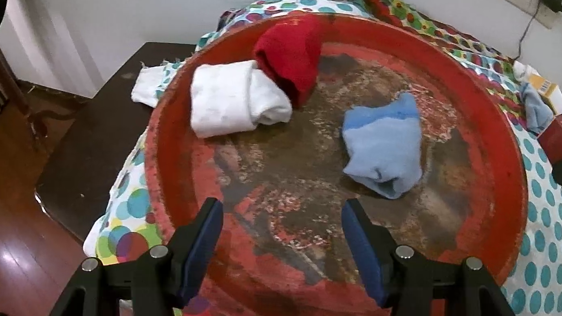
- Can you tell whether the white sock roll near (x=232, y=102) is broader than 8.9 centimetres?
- nope
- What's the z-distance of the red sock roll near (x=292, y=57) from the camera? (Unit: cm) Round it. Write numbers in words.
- twenty centimetres
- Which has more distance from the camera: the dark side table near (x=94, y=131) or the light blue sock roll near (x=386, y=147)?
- the dark side table
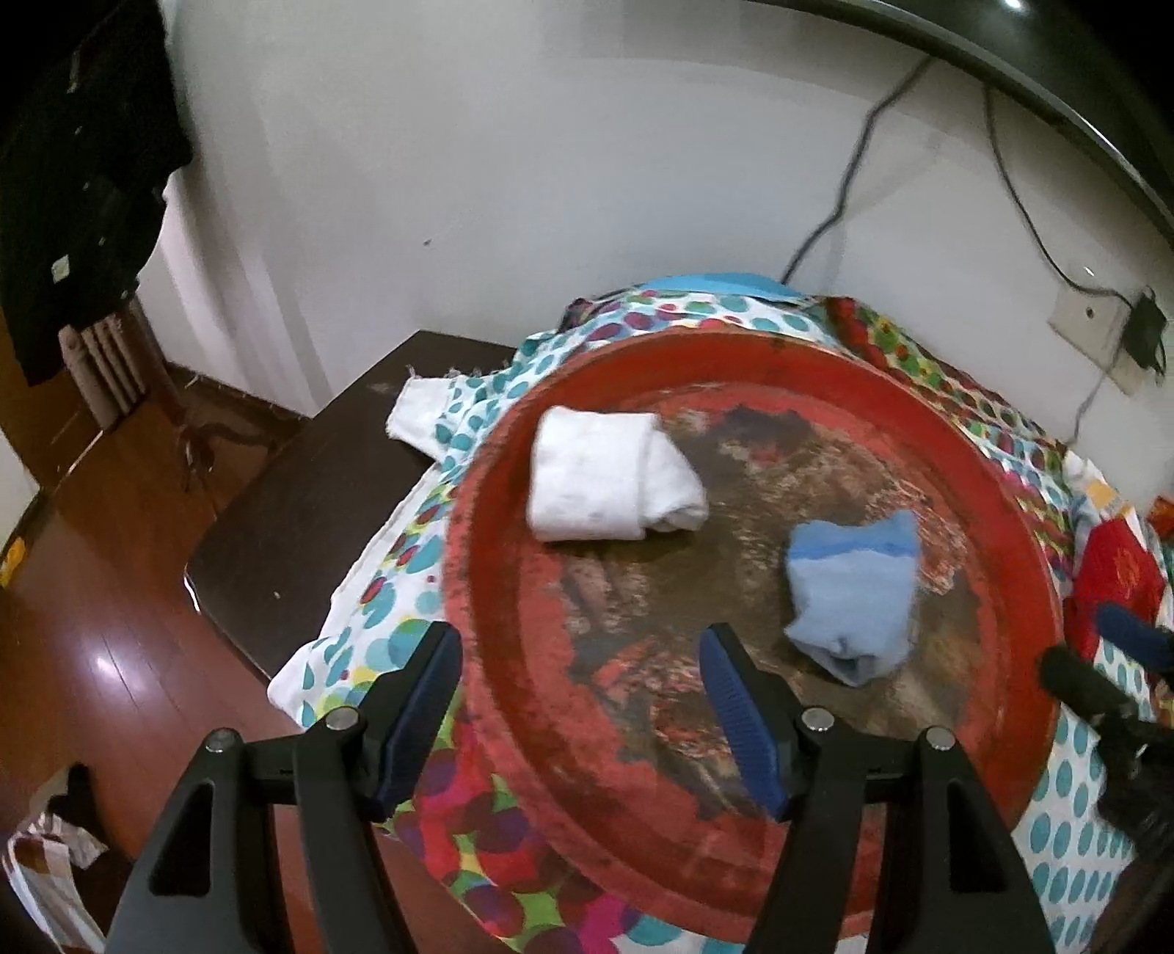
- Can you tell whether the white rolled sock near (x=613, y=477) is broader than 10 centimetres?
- nope
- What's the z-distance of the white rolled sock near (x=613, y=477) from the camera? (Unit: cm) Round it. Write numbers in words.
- eighteen centimetres
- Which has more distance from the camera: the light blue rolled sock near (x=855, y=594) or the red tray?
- the light blue rolled sock
